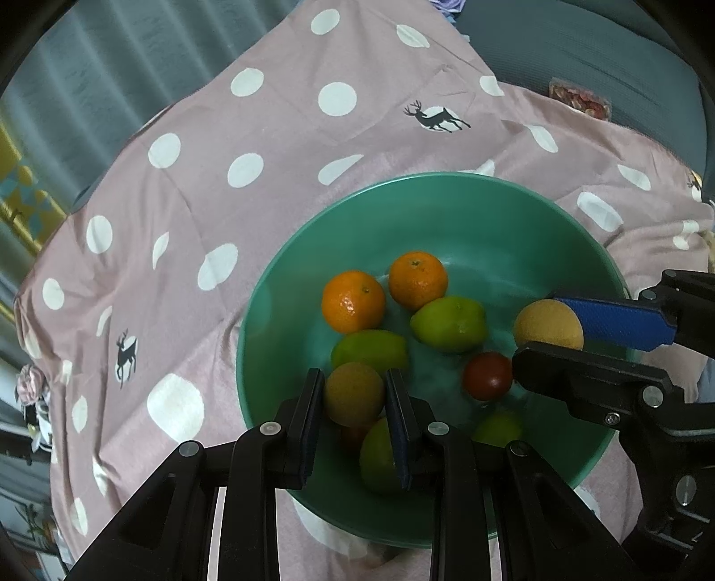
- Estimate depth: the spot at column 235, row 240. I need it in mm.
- 324 millimeters from the camera.
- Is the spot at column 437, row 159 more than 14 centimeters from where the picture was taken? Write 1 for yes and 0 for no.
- 1
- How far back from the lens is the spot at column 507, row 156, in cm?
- It's about 26.0 centimeters away.
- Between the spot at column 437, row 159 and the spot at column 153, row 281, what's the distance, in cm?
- Best guess: 44.7 centimeters.
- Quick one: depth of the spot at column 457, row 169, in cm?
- Depth: 27.6 centimeters.
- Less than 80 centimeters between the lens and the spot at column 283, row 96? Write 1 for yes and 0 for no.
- 1
